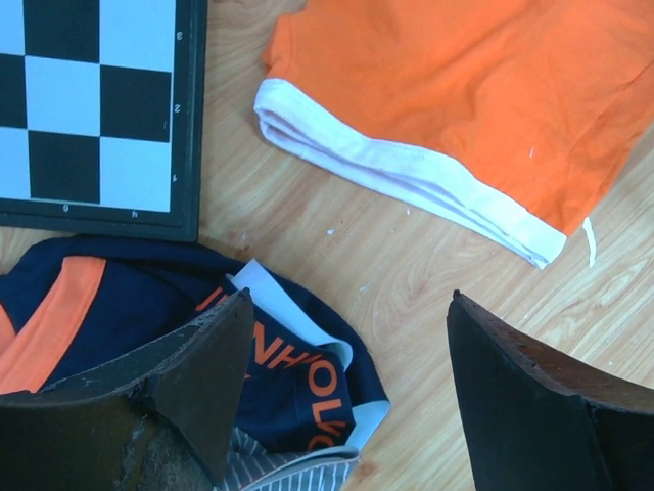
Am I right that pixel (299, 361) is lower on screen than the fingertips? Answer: yes
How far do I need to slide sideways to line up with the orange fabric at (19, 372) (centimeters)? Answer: 18.2 left
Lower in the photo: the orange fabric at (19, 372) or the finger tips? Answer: the orange fabric at (19, 372)
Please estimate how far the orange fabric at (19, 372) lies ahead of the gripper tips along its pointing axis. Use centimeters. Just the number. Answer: 1.7
